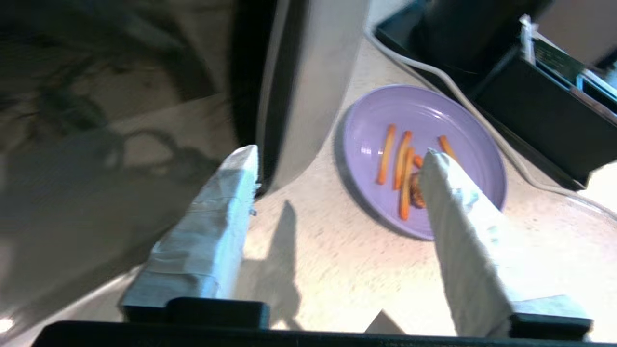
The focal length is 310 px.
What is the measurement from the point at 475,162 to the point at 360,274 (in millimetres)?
216

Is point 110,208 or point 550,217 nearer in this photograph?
point 110,208

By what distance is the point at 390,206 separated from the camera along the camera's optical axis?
13.26 inches

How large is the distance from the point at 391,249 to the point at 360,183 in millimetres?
74

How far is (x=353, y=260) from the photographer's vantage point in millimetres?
302

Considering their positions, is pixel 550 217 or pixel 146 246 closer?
pixel 146 246

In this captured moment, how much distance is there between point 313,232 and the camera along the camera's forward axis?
1.008ft

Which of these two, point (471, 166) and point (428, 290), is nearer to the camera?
point (428, 290)

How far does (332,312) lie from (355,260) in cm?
5.4

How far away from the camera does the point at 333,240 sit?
0.307 m

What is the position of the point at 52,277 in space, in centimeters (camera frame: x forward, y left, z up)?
(24.2, 20.2, -8.2)

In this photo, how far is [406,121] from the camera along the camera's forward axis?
39.5 cm

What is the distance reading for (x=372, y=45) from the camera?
464 mm

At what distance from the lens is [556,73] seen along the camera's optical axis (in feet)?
1.230

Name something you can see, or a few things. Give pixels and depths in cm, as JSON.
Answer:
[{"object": "black box", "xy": [530, 86], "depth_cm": 36.5}]

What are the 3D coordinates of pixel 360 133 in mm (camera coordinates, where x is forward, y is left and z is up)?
(377, -62, 48)

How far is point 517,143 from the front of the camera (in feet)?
1.327

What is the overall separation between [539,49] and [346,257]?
378mm
